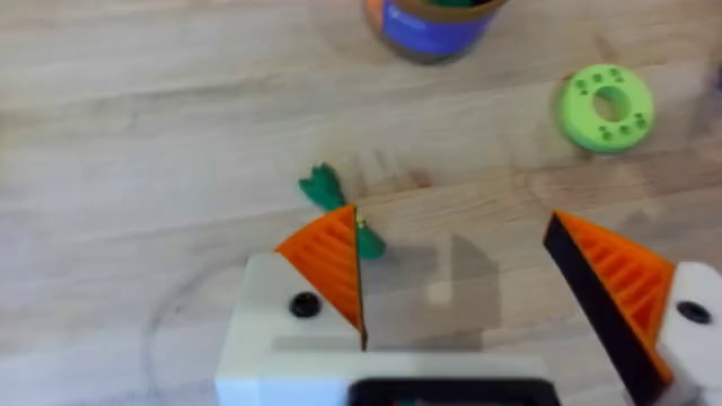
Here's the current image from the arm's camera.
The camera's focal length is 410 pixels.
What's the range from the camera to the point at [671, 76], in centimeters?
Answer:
43.4 cm
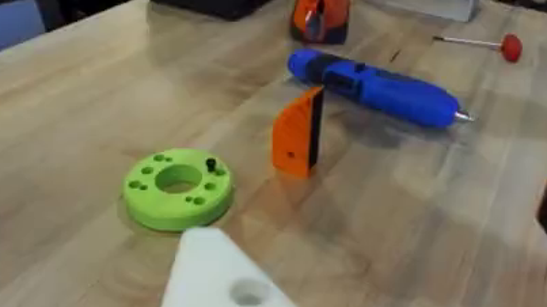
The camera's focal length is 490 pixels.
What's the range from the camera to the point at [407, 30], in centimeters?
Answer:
75.7 cm
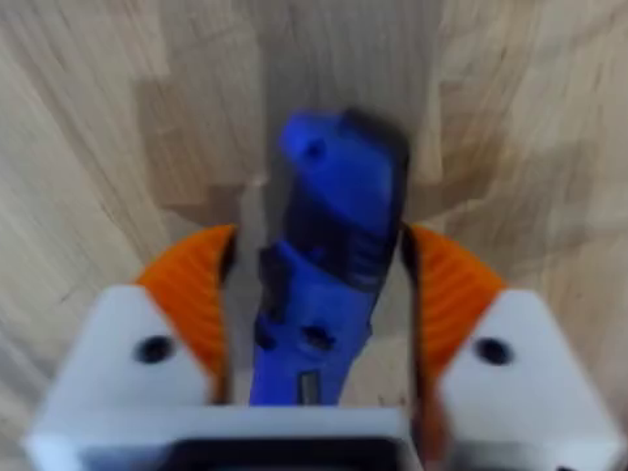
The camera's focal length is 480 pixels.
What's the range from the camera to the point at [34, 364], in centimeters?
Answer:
26.9 cm
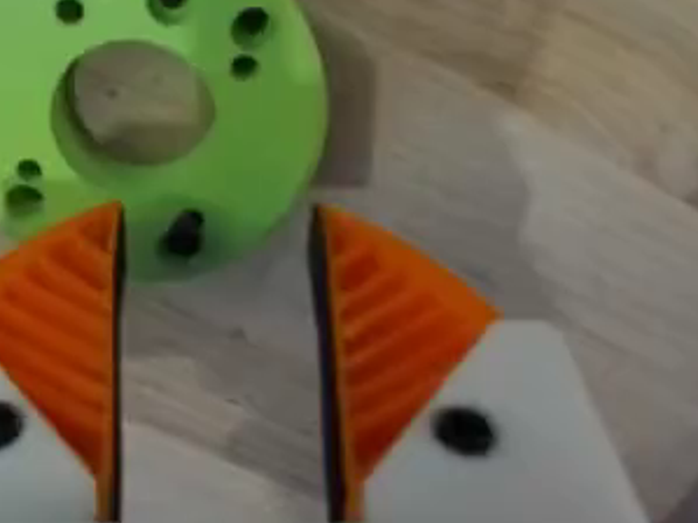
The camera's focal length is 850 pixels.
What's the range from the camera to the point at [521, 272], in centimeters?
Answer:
24.8 cm
